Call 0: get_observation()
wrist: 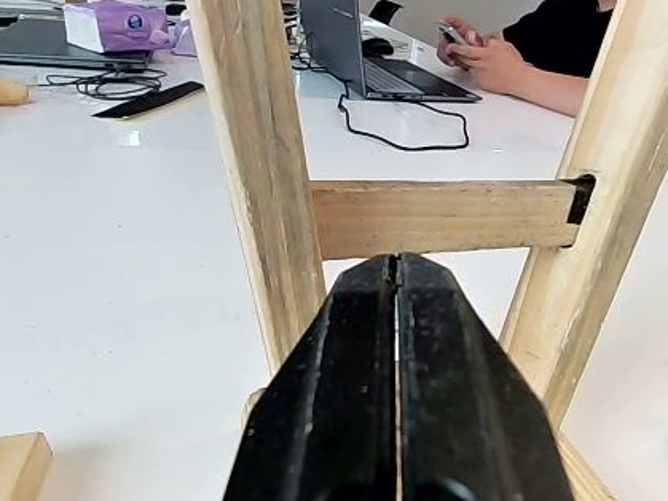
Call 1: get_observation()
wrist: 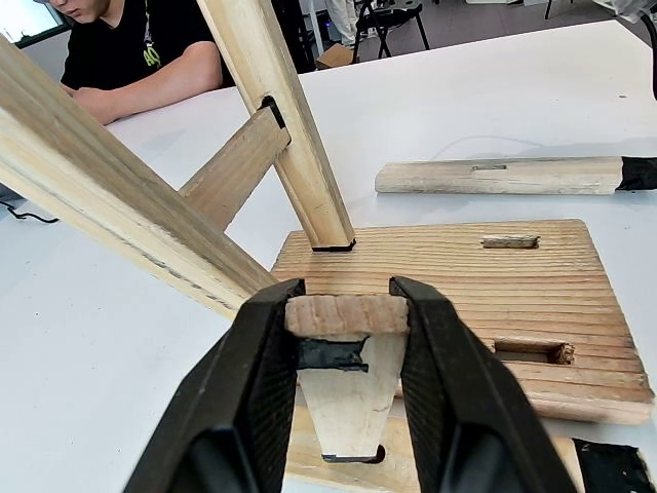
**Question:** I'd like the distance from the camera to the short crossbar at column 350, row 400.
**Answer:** 9.4 cm

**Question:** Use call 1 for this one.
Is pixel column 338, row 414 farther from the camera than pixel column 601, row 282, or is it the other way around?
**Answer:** Pixel column 601, row 282

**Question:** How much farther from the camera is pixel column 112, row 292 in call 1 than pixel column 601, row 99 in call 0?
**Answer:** 15.9 cm

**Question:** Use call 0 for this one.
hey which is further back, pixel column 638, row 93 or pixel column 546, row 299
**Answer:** Pixel column 546, row 299

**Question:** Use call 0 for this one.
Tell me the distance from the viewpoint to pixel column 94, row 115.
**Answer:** 58.0 cm

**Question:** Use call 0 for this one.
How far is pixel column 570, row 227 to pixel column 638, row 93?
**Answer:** 5.1 cm

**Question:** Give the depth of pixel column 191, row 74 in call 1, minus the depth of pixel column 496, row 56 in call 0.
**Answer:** -14.4 cm

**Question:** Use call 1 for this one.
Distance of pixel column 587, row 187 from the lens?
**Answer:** 25.7 cm

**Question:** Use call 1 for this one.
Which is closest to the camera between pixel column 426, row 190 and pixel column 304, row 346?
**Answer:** Pixel column 304, row 346

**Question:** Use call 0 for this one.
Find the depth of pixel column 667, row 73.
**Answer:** 14.5 cm

